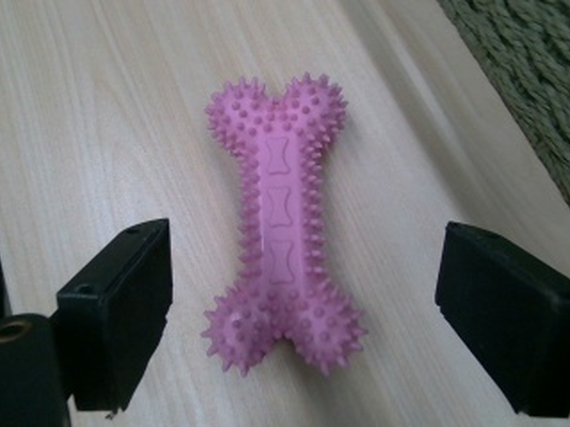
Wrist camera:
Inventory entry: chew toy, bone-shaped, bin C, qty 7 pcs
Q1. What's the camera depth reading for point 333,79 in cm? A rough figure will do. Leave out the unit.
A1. 19

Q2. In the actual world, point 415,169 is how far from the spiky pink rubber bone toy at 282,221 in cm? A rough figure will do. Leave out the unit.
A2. 7

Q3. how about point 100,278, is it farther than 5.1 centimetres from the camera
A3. yes

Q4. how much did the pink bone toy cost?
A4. Can't tell from the photo

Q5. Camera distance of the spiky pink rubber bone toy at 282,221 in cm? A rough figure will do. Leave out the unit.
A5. 14

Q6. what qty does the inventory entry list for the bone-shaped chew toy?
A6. 7 pcs

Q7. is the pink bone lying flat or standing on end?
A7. It's lying flat on the pale wood-look surface.

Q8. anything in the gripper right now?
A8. No, nothing held

